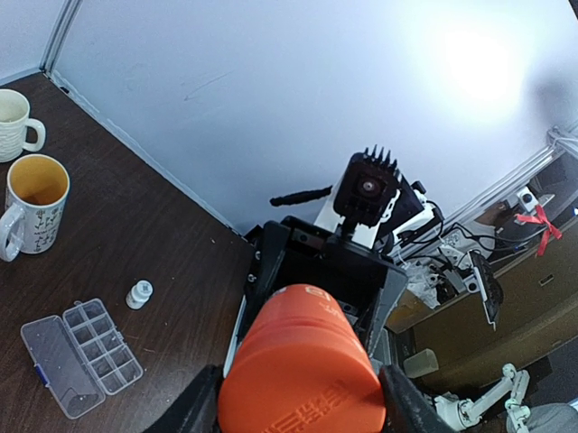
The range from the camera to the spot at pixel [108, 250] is 0.433 m.
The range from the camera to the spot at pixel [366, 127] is 0.592 m.
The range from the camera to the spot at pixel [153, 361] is 0.386 m.
